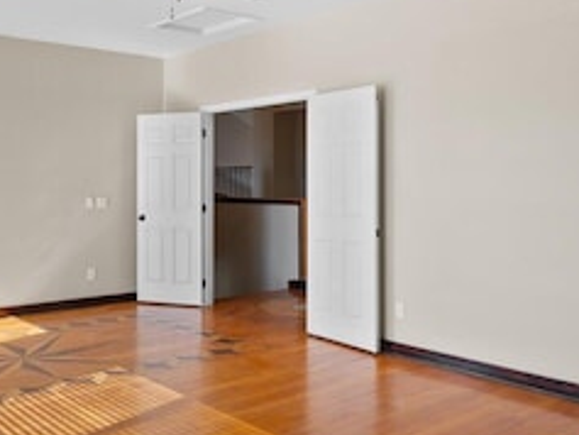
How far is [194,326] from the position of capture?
617 centimetres

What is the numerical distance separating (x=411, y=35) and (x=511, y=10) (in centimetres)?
79

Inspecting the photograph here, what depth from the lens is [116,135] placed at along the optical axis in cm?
713

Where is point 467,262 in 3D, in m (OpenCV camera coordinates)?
(1.21, 0.30, 4.94)

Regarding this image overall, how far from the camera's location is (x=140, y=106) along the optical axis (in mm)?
7382

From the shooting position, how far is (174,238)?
7.08m

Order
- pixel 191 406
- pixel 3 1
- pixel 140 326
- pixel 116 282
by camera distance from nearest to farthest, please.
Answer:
pixel 191 406 < pixel 3 1 < pixel 140 326 < pixel 116 282

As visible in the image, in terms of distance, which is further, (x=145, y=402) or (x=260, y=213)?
(x=260, y=213)

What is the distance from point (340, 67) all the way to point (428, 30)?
857mm

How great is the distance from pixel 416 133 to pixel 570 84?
1.15m

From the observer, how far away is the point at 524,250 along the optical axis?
4645 mm

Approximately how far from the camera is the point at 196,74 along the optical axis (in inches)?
283

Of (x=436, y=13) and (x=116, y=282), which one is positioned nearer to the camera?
(x=436, y=13)

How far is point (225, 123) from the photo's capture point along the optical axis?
978 cm

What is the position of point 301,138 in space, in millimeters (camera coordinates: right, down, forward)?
(117, -1212, 9995)

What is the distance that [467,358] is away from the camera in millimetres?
4978

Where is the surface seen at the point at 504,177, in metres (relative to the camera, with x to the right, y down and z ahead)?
(1.40, -0.29, 4.71)

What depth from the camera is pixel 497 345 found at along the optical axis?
4813mm

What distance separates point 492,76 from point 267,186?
221 inches

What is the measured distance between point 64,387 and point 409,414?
2151 mm

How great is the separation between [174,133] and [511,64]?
3629 millimetres

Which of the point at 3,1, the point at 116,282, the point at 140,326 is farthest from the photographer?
the point at 116,282
